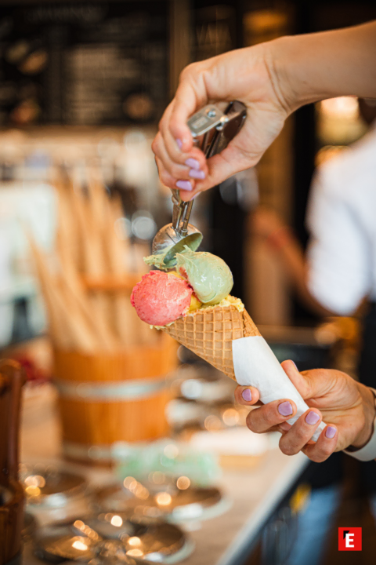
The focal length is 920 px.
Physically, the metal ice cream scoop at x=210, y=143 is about 0.2 m in length.
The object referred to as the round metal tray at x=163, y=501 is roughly 0.2 m long.
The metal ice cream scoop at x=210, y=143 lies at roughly 1.1 m from the camera.
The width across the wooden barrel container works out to 0.2 m.
